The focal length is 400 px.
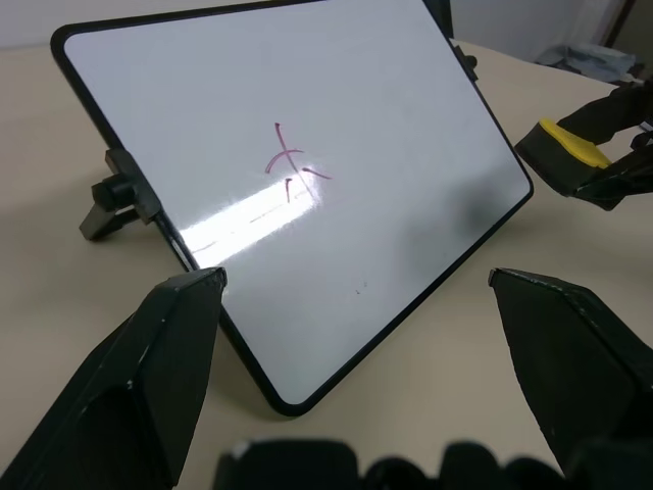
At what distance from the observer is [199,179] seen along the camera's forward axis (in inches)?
7.05

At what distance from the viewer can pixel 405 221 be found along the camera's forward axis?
0.240 m

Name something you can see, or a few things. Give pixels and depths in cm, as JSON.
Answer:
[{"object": "board", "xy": [407, 132], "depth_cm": 26.0}]

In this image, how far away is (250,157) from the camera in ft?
0.640

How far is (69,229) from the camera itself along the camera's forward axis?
0.854ft

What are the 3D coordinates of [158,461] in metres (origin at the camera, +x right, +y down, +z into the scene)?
(-0.027, 0.035, 0.066)

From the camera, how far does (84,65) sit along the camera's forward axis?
0.163 meters

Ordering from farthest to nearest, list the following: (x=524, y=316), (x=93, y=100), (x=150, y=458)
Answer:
(x=93, y=100)
(x=524, y=316)
(x=150, y=458)

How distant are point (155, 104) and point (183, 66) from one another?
0.026 metres

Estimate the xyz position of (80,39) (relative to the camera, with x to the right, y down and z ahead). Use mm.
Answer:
(-102, -88, 165)

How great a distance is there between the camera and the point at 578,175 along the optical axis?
198mm

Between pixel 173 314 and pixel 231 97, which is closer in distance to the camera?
pixel 173 314

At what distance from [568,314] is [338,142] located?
17.4 centimetres

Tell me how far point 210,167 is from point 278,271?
2.22 inches

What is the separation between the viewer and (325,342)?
192mm

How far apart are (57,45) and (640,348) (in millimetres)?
210

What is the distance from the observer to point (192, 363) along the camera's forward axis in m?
0.080

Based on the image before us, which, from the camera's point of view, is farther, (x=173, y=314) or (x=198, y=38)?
(x=198, y=38)
